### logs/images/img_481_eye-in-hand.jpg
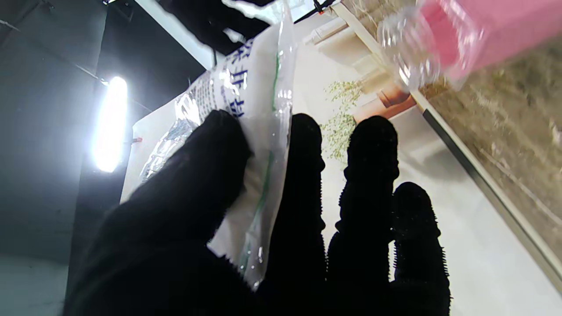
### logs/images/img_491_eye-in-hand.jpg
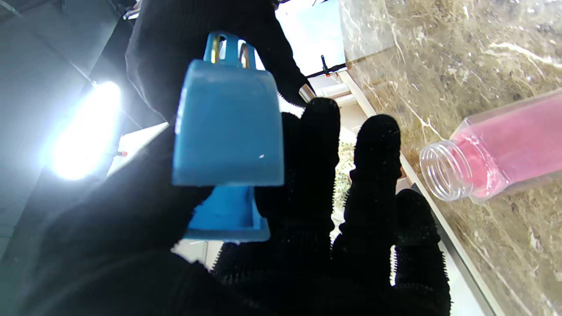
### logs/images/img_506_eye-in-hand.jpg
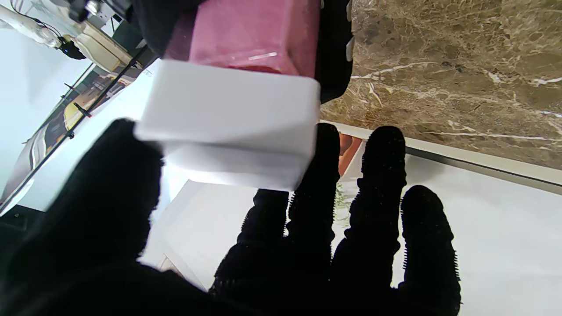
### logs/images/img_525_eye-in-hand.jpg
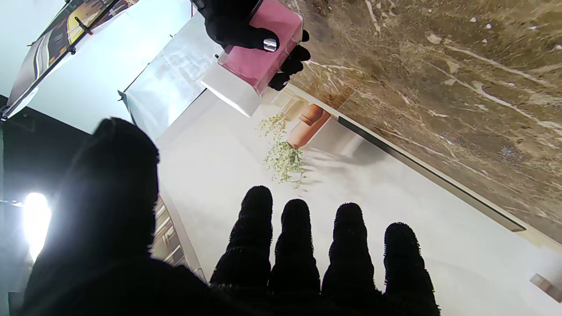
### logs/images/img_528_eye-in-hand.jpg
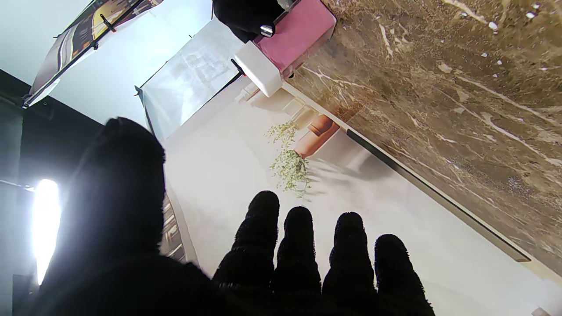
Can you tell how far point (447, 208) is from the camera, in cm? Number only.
53.4

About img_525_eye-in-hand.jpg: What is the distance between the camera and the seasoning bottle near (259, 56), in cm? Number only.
28.0

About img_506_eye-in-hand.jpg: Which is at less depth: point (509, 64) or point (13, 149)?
point (509, 64)

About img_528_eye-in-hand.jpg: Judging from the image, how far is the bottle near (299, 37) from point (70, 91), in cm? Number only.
356.4

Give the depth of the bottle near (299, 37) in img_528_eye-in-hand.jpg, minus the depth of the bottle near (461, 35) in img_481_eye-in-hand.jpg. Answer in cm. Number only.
19.4

